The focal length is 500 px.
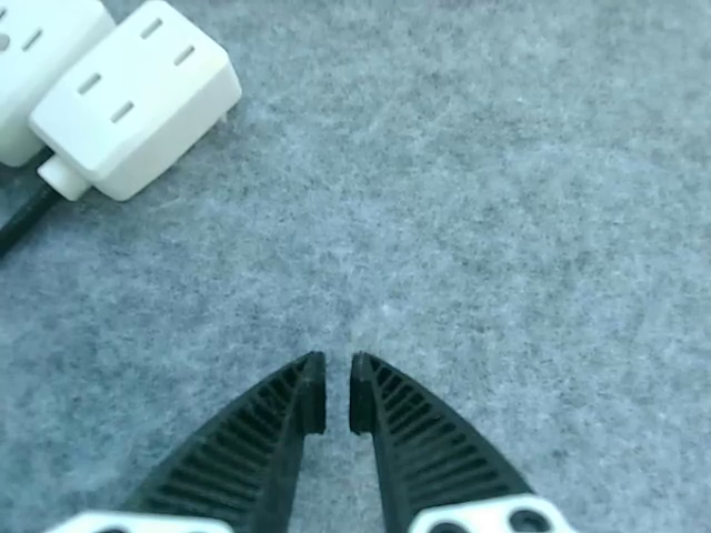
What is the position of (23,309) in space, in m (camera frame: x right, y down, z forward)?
(-0.090, 0.011, 0.133)

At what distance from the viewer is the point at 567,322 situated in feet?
0.430

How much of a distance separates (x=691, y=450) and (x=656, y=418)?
0.012 metres

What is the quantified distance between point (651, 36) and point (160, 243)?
6.49 inches

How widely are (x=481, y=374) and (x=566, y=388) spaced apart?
22 mm

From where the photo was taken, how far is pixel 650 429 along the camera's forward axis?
133 mm

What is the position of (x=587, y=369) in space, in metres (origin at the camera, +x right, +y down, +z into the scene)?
(0.058, 0.027, 0.131)

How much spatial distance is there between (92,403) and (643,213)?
0.525ft

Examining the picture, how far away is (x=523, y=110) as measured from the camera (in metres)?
0.152

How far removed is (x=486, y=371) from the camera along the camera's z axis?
5.19 inches

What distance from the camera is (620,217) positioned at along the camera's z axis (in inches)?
5.74

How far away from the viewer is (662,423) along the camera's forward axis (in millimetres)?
133

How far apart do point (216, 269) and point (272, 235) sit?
0.059 feet

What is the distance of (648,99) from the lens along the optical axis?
0.155m

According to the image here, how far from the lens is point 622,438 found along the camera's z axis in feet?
0.434

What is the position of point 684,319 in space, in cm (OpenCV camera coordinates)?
(8.9, 1.4, 14.0)

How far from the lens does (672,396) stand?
0.135m

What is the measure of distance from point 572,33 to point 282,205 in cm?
10.7
